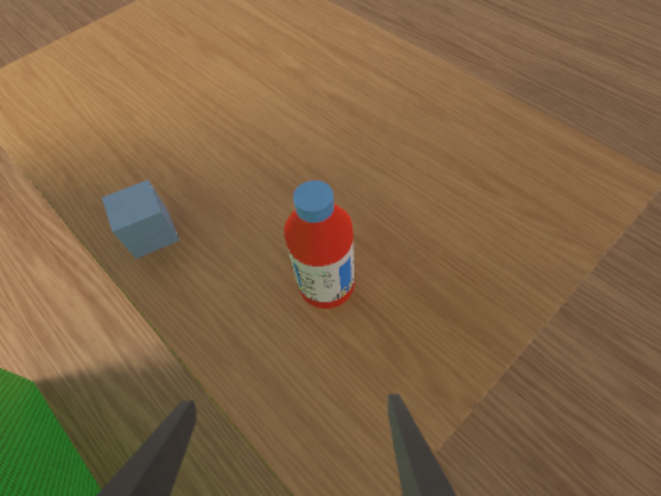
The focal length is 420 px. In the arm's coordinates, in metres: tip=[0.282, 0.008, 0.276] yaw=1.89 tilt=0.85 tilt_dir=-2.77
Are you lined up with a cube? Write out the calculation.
Cube: at (140, 220)
Spot straight below the gripper: (340, 481)
Error right in the image ≈ -0.189 m
Error up in the image ≈ 0.240 m
Image right, in the arm's axes = (cos(yaw), sin(yaw)) = (cos(1.89), sin(1.89)) = (-0.314, 0.949)
Image up, in the arm's axes = (-sin(yaw), cos(yaw)) = (-0.949, -0.314)
Move = error right * image right + error up * image up = -0.189 * (-0.314, 0.949) + 0.240 * (-0.949, -0.314) = (-0.168, -0.255) m
Target = tip + move = (0.282, 0.008) + (-0.168, -0.255) = (0.114, -0.247) m
Length of the move = sqrt((-0.168)^2 + (-0.255)^2) = 0.305 m
Lined up (within 0.02 m)? 0.305 >= 0.02, so no
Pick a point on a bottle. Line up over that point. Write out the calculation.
Bottle: at (321, 245)
Spot straight below the gripper: (340, 481)
Error right in the image ≈ -0.005 m
Error up in the image ≈ 0.162 m
Image right, in the arm's axes = (cos(yaw), sin(yaw)) = (cos(1.89), sin(1.89)) = (-0.314, 0.949)
Image up, in the arm's axes = (-sin(yaw), cos(yaw)) = (-0.949, -0.314)
Move = error right * image right + error up * image up = -0.005 * (-0.314, 0.949) + 0.162 * (-0.949, -0.314) = (-0.152, -0.056) m
Target = tip + move = (0.282, 0.008) + (-0.152, -0.056) = (0.130, -0.048) m
Length of the move = sqrt((-0.152)^2 + (-0.056)^2) = 0.162 m
Lined up already (within 0.02 m)? 0.162 >= 0.02, so no
